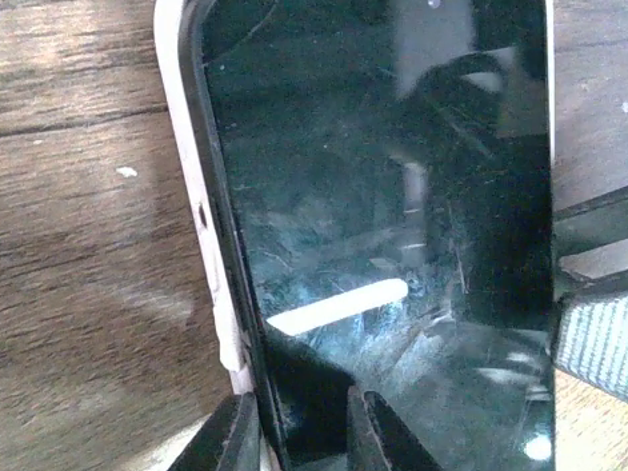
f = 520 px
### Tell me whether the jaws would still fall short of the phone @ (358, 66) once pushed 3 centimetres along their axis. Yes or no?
No.

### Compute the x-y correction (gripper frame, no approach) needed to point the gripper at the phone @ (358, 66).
Right 0.9 centimetres; up 6.1 centimetres.

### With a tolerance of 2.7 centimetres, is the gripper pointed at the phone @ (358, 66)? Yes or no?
No.

